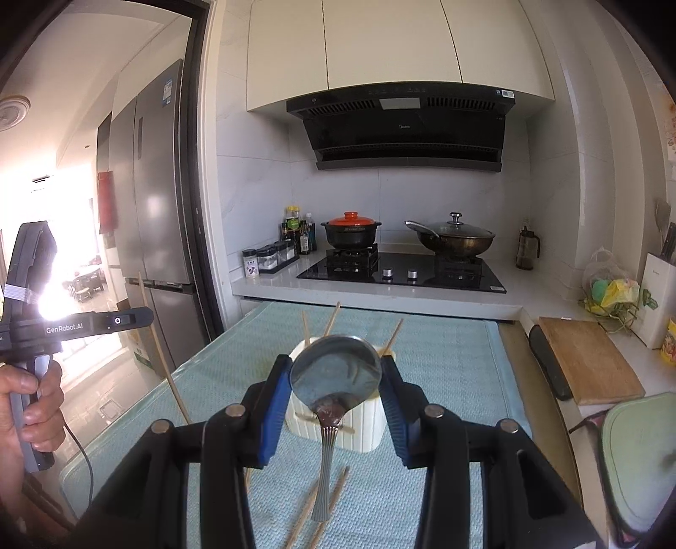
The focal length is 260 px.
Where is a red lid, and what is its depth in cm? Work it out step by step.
Position in the image: (350, 220)
Edges: (332, 219), (370, 218)
Apparent size = sqrt((370 - 332)^2 + (219 - 218)^2) = 38 px
Actual size ≈ 15.3 cm
Distance = focal length * actual size / apparent size = 260 * 15.3 / 38 = 104.7 cm
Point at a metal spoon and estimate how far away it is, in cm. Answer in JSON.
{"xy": [325, 382], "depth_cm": 10.8}
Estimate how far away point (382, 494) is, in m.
0.268
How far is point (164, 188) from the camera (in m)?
0.849
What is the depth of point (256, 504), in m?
0.255
